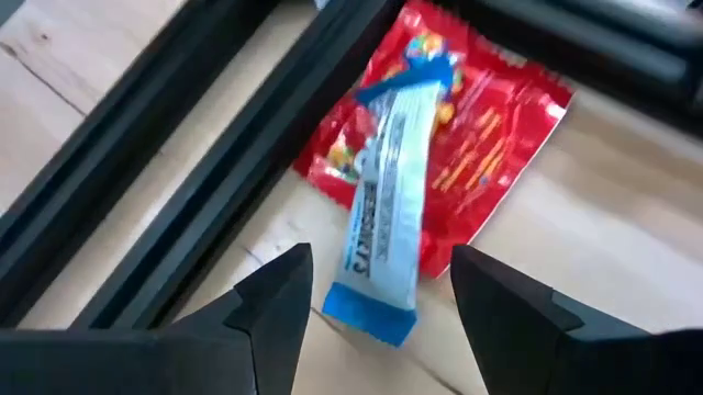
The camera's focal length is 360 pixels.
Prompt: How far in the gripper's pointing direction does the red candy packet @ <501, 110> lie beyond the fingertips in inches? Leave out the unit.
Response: 1.2

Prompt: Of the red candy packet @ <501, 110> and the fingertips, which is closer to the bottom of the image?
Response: the fingertips

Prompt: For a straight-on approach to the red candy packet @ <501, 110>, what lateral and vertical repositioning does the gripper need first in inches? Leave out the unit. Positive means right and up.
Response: [+1.6, +1.7]

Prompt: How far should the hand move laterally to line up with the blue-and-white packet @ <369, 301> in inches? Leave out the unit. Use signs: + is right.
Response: -0.2

